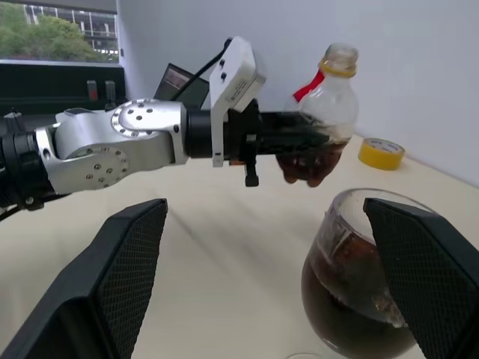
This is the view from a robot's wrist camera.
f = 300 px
camera frame is x right, y down, z forward. where is the bottle, in mm?

(84, -62, 271)

Suppose the camera sits at the origin with axes x right, y down, z forward. Where, in mm, is the tape roll?

(313, -58, 625)

